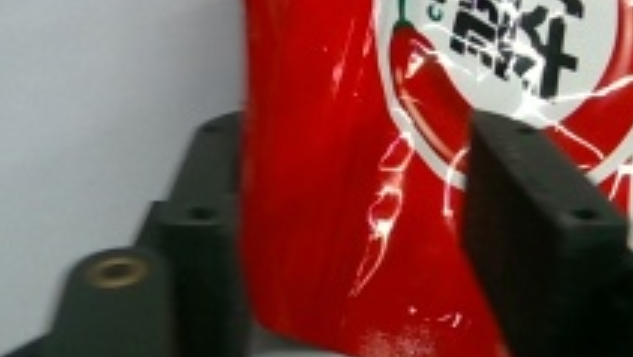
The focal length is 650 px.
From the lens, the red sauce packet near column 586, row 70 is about 13.6 cm away.
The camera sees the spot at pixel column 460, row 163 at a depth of 12.5 cm.
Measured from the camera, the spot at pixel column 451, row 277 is 11.9 cm away.
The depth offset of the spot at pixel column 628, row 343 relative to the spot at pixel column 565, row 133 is -6.2 cm.
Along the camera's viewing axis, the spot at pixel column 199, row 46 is 14.1 cm out.
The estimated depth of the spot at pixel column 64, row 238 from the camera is 12.5 cm.
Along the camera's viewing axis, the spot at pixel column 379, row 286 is 11.9 cm out.
